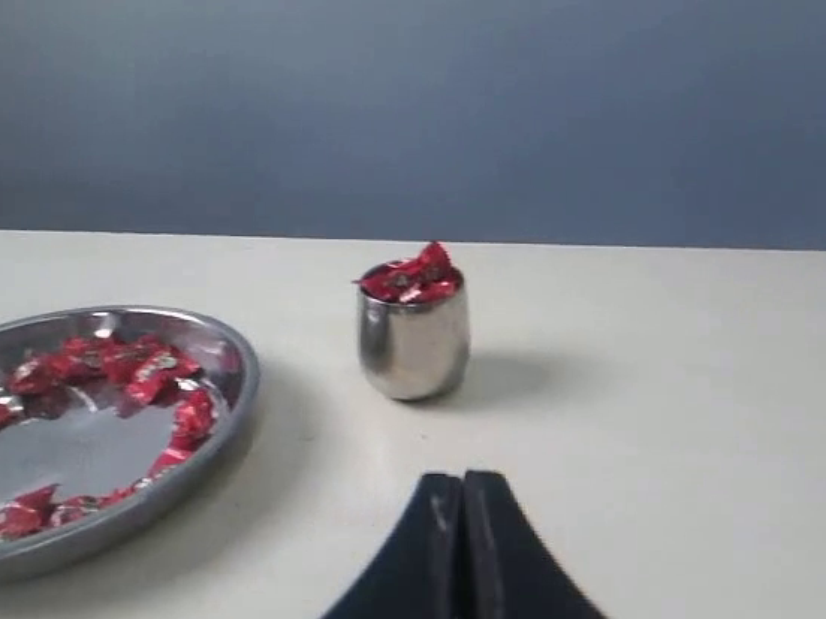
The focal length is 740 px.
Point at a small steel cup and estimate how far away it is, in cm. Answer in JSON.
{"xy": [413, 340], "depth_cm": 43.8}
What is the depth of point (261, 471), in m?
0.42
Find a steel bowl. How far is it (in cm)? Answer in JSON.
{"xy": [111, 431], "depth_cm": 45.2}
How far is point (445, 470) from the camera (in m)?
0.42
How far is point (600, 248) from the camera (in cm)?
67.0
